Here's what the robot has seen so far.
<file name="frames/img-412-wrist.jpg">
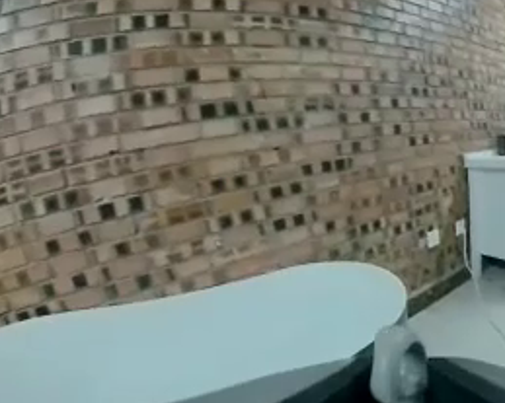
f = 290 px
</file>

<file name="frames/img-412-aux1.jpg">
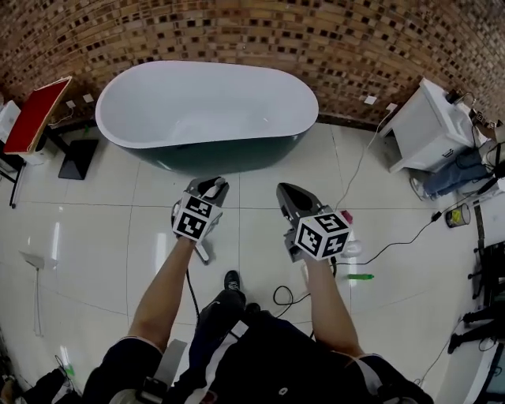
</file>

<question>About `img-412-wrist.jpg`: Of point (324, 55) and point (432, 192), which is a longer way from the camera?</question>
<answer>Point (432, 192).</answer>
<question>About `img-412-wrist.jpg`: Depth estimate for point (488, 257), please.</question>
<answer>1.49 metres.</answer>
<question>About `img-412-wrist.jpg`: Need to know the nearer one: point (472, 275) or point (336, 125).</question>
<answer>Point (336, 125).</answer>
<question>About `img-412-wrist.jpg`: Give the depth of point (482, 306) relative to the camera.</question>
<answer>1.16 metres.</answer>
